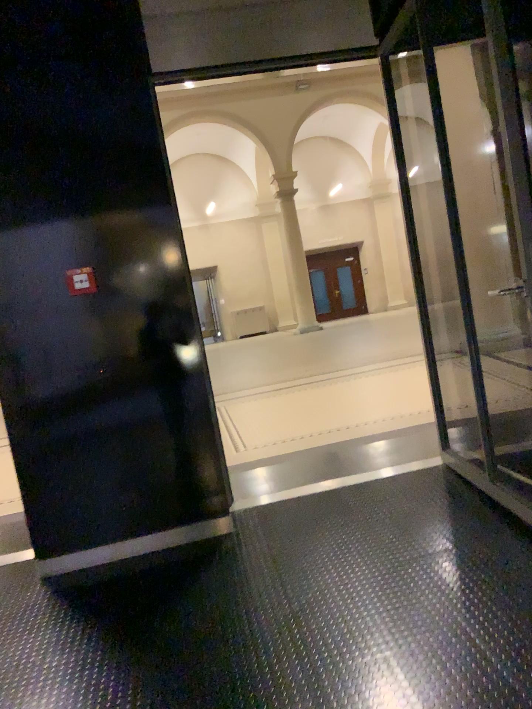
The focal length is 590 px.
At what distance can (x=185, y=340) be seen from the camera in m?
3.11

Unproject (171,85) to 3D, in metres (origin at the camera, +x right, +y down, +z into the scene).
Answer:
(-0.53, -1.50, 3.39)

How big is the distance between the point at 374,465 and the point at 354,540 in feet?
3.48

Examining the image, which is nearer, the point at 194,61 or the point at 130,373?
the point at 130,373

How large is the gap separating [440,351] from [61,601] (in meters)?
2.52

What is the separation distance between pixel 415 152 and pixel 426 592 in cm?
353

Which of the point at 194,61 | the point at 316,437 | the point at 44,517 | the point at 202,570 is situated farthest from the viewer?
the point at 316,437

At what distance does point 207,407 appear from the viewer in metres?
3.17

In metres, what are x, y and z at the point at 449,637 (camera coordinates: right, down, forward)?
(0.64, 1.01, 2.05)

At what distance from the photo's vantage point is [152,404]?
3.07m

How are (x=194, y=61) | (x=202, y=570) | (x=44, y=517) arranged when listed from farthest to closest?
(x=194, y=61), (x=44, y=517), (x=202, y=570)

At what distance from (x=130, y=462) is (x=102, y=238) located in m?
1.18

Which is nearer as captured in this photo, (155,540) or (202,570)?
(202,570)

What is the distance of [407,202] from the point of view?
140 inches

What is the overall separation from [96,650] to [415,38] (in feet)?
10.1

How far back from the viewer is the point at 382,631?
214cm

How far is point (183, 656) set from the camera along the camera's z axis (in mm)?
2188

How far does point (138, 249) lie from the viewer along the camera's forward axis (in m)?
3.03

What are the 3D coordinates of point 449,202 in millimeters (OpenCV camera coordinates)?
(900, -707, 2883)

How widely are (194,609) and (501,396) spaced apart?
5.67ft

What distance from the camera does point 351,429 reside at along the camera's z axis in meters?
4.86

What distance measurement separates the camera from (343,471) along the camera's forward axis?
3883 millimetres
